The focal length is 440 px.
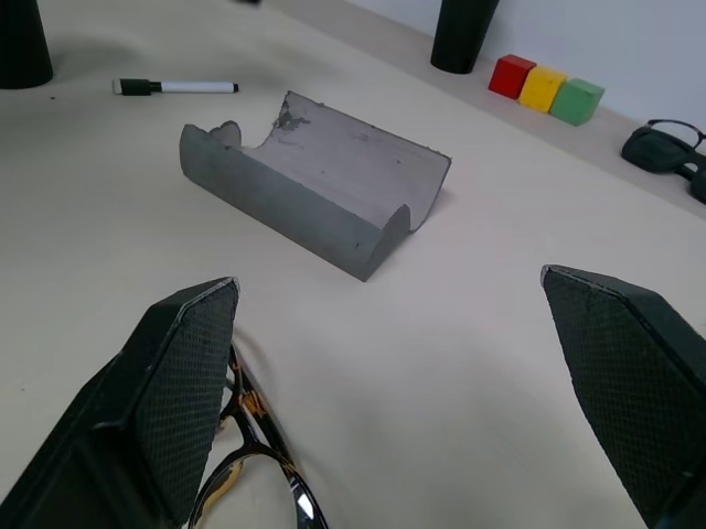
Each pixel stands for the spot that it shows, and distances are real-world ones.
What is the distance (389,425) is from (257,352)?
0.217 ft

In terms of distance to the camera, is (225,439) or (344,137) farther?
(344,137)

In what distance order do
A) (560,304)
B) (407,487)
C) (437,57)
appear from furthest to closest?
(437,57)
(407,487)
(560,304)

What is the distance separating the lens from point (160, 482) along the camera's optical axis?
0.063 meters

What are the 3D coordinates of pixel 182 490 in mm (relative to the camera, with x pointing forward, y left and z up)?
(69, 26, -37)

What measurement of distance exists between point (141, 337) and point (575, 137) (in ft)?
1.624

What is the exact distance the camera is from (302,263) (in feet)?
0.806

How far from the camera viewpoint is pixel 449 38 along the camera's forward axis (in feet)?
1.712

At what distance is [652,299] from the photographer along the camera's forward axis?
0.240 feet

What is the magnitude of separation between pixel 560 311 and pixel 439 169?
223mm

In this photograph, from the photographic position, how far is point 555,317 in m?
0.096

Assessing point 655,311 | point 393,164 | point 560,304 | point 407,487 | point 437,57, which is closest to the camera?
point 655,311

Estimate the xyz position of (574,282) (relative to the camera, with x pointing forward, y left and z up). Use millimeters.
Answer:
(88, -47, -4)

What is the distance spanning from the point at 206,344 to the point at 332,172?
253 mm

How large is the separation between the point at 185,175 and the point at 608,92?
1.715 feet

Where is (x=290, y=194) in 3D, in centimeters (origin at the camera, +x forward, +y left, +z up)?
(24.9, 3.0, 3.9)

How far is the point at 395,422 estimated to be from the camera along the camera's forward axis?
0.582 ft

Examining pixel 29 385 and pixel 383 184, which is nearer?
pixel 29 385

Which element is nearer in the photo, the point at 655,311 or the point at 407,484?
the point at 655,311

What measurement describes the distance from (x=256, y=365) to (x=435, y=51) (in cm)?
50.1

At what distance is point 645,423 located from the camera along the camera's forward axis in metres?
0.067

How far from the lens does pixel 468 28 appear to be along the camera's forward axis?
506mm

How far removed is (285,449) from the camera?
165 millimetres
